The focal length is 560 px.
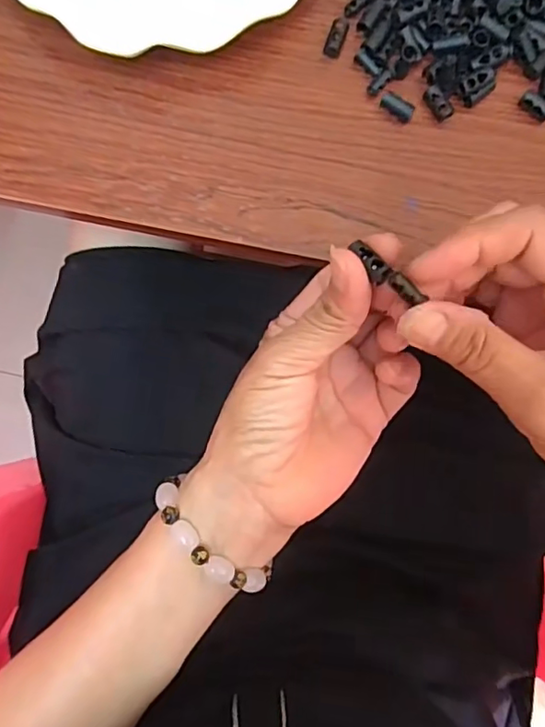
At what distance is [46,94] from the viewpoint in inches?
11.39

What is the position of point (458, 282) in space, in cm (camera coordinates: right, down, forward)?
(7.3, -3.2, 22.1)

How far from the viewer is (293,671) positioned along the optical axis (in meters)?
0.304

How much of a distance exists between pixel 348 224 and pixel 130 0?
0.521 ft

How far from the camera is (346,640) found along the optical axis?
1.080 ft

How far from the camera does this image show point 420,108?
0.307 meters

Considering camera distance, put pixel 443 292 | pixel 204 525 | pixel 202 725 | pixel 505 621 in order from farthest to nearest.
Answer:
pixel 505 621 > pixel 202 725 > pixel 204 525 > pixel 443 292

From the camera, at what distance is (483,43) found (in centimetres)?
29.6

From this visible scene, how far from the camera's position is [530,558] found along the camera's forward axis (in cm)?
42.7

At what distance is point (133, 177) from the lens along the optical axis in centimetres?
29.2

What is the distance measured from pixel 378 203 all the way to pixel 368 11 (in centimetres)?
10.4

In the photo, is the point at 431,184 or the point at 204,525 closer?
the point at 204,525

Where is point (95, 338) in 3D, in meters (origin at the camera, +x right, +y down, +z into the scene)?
(-0.119, -0.017, 0.378)

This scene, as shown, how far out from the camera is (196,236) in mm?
299

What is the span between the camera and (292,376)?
8.90 inches

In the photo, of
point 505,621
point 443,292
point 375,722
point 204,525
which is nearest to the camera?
point 443,292

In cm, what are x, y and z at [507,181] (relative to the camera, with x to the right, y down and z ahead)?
(12.8, -9.9, 30.8)

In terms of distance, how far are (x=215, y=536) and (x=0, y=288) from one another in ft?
2.152

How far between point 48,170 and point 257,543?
0.212 metres

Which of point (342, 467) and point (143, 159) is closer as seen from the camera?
point (342, 467)

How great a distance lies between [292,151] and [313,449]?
0.531ft

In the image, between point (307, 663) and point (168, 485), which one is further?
point (307, 663)

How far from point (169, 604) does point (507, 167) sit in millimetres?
283
